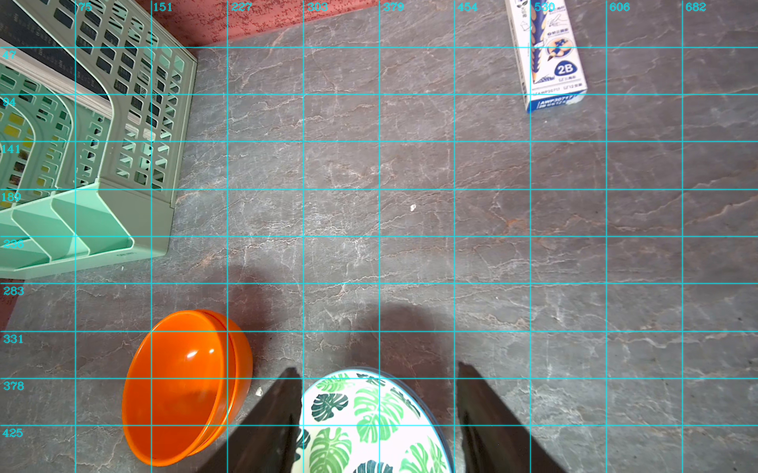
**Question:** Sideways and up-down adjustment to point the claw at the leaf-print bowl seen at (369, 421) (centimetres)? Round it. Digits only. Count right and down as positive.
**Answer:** +0, +14

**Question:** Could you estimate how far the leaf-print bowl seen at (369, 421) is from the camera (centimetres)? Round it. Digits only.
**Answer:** 22

